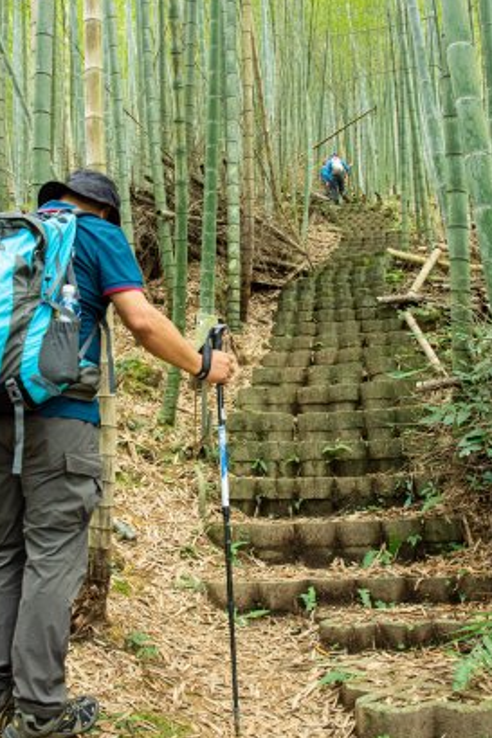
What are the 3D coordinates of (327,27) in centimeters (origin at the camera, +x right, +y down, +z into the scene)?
(115, -486, 1059)

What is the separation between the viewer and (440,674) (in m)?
2.12

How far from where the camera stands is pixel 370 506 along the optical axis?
328 centimetres

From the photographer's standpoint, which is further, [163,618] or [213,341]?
[163,618]

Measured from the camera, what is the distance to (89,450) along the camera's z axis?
5.40 ft

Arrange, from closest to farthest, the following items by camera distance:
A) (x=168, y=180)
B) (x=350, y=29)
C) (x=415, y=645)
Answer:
1. (x=415, y=645)
2. (x=168, y=180)
3. (x=350, y=29)

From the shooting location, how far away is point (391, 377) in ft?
12.7

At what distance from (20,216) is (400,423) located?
96.5 inches

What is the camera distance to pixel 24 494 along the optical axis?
161 centimetres

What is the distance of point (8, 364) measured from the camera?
1.48 m

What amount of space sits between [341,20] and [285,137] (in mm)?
3940

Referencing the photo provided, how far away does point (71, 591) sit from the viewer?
5.27ft

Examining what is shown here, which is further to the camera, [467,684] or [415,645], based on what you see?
[415,645]

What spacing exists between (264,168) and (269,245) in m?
0.77

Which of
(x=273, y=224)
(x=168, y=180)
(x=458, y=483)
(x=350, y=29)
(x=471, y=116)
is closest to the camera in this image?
(x=471, y=116)

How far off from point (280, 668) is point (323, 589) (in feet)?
1.43

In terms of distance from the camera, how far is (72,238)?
63.9 inches

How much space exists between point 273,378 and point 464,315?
1.40 metres

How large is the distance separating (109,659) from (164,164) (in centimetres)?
484

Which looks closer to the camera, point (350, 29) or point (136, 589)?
point (136, 589)

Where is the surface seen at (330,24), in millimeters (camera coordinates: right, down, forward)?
(1208, -4951, 10691)

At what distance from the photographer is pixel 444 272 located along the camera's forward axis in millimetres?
5762

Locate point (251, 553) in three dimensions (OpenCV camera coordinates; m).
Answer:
(0.02, 0.75, 3.06)
